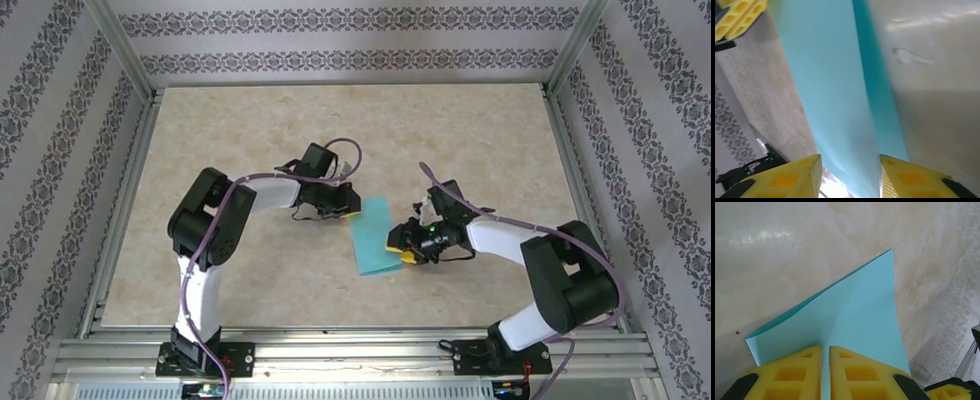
lateral and vertical end effector move to the paper near 861,307: Right by 21 millimetres, then up by 13 millimetres.
